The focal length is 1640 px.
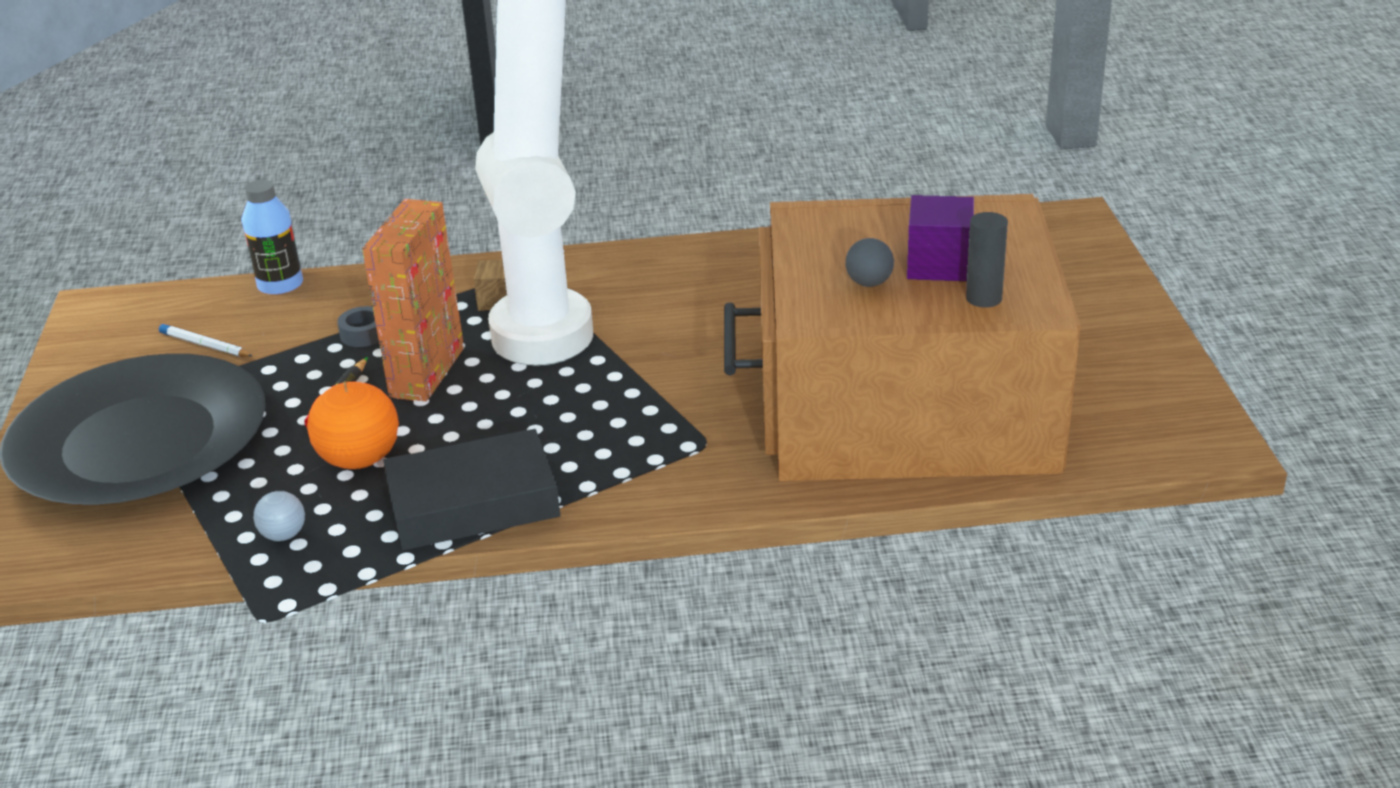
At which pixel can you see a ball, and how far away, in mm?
(869,262), 1416 mm

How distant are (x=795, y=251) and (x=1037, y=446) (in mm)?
281

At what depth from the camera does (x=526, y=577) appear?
2484 mm

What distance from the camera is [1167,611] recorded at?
7.751 ft

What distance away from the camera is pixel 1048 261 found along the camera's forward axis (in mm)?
1467

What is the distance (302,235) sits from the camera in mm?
3404

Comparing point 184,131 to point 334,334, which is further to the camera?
point 184,131

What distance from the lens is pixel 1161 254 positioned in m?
3.192

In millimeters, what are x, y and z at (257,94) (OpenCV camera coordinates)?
(-1082, -732, 4005)

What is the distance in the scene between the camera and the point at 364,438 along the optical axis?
1.463 m

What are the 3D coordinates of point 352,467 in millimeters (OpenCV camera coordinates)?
(-315, 67, 1484)

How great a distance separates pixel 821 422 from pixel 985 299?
17.6 cm

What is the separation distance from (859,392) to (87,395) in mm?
762

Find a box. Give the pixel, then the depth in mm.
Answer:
(471, 488), 1417 mm

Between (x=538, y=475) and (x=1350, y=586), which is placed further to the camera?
(x=1350, y=586)

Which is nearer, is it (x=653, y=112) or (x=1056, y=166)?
(x=1056, y=166)

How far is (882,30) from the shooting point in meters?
4.168

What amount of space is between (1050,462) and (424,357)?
595mm

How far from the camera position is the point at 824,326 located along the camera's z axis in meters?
1.394
